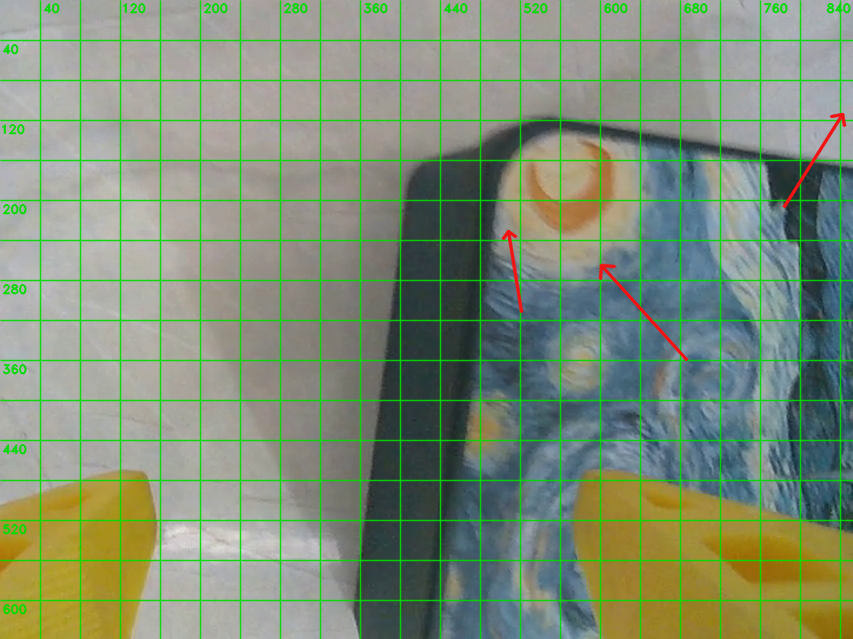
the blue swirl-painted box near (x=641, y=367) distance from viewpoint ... 5.1 inches
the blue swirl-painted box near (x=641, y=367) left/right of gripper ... right
